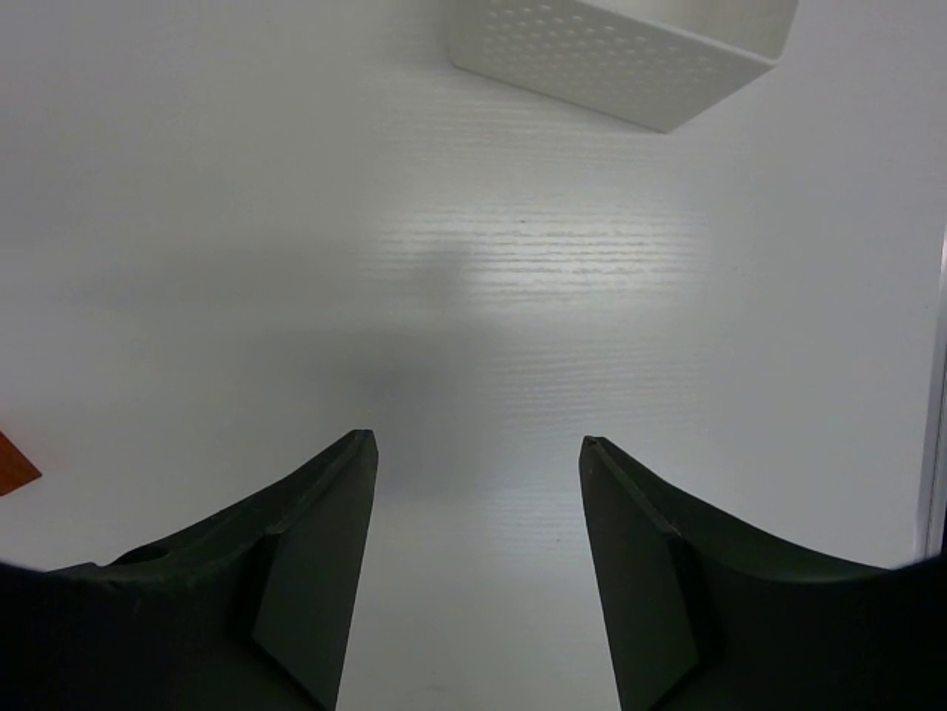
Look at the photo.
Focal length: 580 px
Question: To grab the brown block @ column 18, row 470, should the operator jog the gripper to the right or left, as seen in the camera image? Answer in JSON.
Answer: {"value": "left"}

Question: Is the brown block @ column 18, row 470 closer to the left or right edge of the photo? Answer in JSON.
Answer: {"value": "left"}

